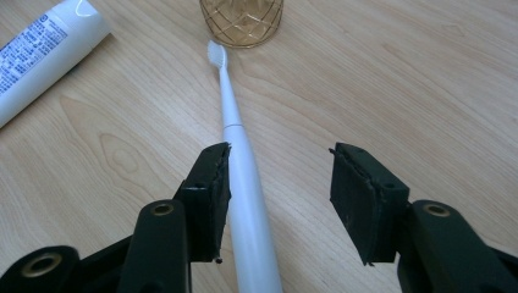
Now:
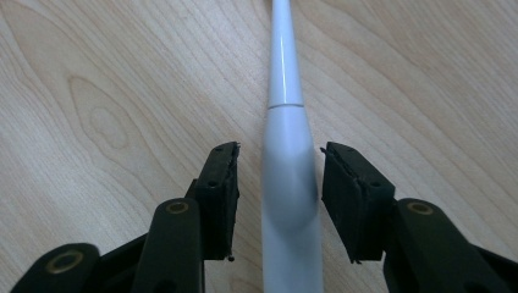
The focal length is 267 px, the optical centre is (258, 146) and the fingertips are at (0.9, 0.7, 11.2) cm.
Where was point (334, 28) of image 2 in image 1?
[258, 88]
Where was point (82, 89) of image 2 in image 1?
[108, 140]
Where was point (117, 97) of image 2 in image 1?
[131, 141]
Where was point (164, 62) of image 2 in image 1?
[159, 118]
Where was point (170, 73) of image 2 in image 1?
[163, 124]
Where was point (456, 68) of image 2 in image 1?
[331, 99]
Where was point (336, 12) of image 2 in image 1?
[258, 80]
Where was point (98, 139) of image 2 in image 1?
[117, 168]
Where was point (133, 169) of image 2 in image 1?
[142, 183]
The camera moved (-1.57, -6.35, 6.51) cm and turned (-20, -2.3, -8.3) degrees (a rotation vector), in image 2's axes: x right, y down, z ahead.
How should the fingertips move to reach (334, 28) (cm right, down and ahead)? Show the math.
In image 1: (258, 88)
Lens distortion: small
Corrected for the turn = (258, 88) rotated by (20, 2.3, 8.3) degrees = (287, -21)
Shift in y = -21 - 28 = -49 px
Pixels from centre = -21 - 146 = -167 px
Depth = (focal length * move down - pixels from centre * move ahead) / shift = (267 * (-6.35) - (-167) * 6.51) / (-49) = (-1695.45 - (-1087.17)) / (-49) = -608.28 / (-49) = 12.4 cm
Right of the camera = (x - centre x) * depth / focal length = (334 - 258) * 12.4 / 267 = 3.5 cm
Down from the camera = (y - centre y) * depth / focal length = (28 - 146) * 12.4 / 267 = -5.5 cm
From the fingertips = (right, down, depth) - fingertips = (3.5, -5.5, 12.4) - (0.9, 0.7, 11.2) = (2.6, -6.2, 1.2) cm
Would the fingertips close on that exact spot? no
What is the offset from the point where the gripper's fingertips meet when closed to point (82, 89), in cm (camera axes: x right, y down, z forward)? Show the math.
In image 1: (108, 140)
Lens distortion: small
Corrected for the turn = (108, 140) rotated by (20, 2.3, 8.3) degrees = (119, 20)
Shift in y = 20 - 89 = -69 px
Pixels from centre = 20 - 146 = -126 px
Depth = (focal length * move down - pixels from centre * move ahead) / shift = (267 * (-6.35) - (-126) * 6.51) / (-69) = (-1695.45 - (-820.26)) / (-69) = -875.19 / (-69) = 12.7 cm
Right of the camera = (x - centre x) * depth / focal length = (82 - 258) * 12.7 / 267 = -8.4 cm
Down from the camera = (y - centre y) * depth / focal length = (89 - 146) * 12.7 / 267 = -2.7 cm
From the fingertips = (right, down, depth) - fingertips = (-8.4, -2.7, 12.7) - (0.9, 0.7, 11.2) = (-9.3, -3.4, 1.5) cm
Would the fingertips close on that exact spot? no
